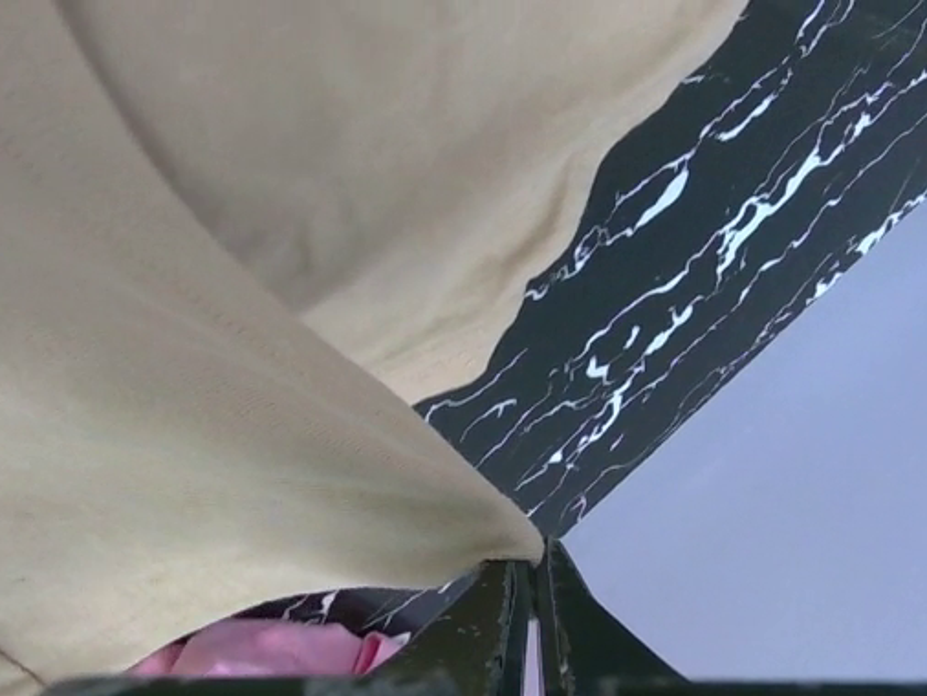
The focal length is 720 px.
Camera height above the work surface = 17.3 centimeters
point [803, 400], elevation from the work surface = 1.7 centimeters
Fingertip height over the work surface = 10.5 centimeters
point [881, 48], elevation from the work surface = 0.0 centimeters
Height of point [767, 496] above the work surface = 4.4 centimeters
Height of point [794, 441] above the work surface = 3.1 centimeters
